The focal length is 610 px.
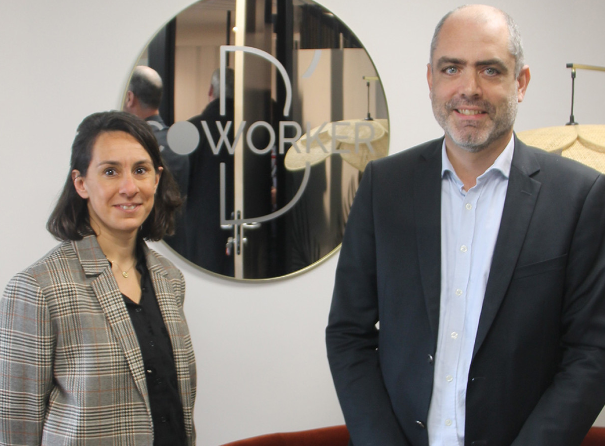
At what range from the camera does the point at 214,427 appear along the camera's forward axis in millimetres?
2818

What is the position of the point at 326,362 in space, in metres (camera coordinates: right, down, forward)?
(0.11, 0.65, 2.88)

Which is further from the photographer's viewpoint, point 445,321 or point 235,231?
point 235,231

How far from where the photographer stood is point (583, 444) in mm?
2625

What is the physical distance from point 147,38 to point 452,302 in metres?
1.89

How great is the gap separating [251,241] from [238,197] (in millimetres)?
204

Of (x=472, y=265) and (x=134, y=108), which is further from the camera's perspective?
(x=134, y=108)

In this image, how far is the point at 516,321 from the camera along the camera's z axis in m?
1.31

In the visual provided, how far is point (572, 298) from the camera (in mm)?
1318

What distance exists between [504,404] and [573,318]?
239 mm

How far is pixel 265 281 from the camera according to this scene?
2.78 meters

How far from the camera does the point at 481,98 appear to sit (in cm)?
135

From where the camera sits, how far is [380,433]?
1386 mm

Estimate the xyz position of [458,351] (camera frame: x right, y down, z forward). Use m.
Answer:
(0.35, 0.29, 1.36)

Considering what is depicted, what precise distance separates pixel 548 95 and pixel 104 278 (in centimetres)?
223

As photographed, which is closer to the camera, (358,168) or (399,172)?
(399,172)

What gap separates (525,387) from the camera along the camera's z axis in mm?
1340

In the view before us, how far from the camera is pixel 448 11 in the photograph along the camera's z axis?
2.83 m

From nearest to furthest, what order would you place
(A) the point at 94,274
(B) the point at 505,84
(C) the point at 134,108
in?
(B) the point at 505,84 < (A) the point at 94,274 < (C) the point at 134,108

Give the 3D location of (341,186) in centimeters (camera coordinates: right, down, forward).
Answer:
(18, -17, 279)

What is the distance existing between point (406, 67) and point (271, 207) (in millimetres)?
899

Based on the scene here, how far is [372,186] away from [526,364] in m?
0.55

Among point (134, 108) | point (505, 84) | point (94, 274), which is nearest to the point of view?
point (505, 84)
